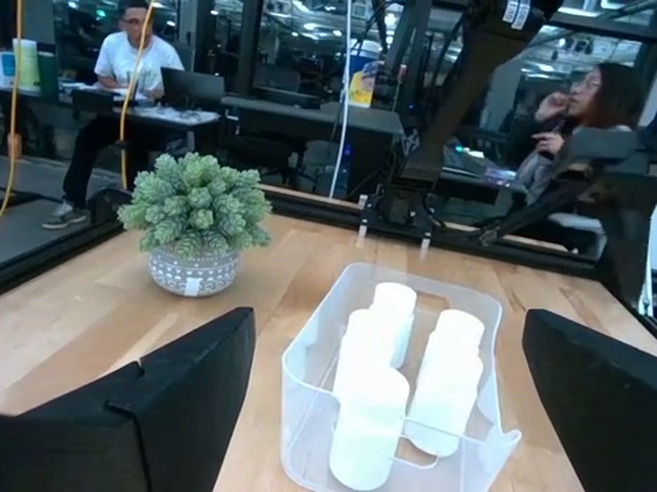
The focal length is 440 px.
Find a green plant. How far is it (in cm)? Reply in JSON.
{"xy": [199, 207], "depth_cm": 41.3}
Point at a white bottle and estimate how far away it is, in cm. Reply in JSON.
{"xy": [368, 425], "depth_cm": 26.0}
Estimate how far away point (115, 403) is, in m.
0.062
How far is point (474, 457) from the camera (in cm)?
24.1
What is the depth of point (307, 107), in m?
1.213
